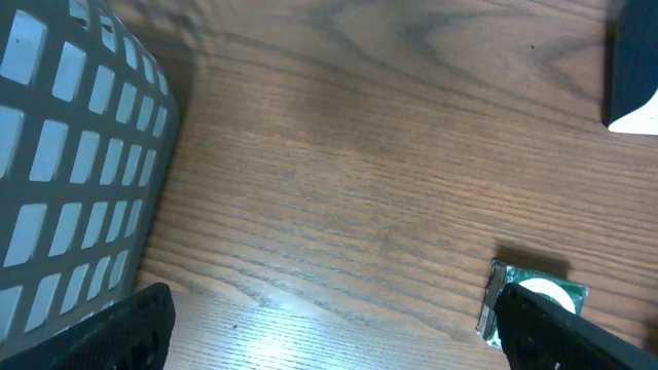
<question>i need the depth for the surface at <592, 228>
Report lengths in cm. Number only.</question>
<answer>27.6</answer>
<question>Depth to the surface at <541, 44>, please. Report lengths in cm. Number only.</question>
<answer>28.7</answer>
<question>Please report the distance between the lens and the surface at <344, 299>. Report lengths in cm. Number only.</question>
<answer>27.5</answer>
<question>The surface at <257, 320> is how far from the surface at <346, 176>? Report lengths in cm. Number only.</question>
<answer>14.0</answer>
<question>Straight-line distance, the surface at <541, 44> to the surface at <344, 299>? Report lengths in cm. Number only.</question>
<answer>27.6</answer>
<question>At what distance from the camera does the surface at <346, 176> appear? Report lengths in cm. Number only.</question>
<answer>28.1</answer>
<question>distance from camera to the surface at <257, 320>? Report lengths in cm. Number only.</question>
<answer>27.5</answer>
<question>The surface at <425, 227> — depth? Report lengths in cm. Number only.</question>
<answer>27.8</answer>
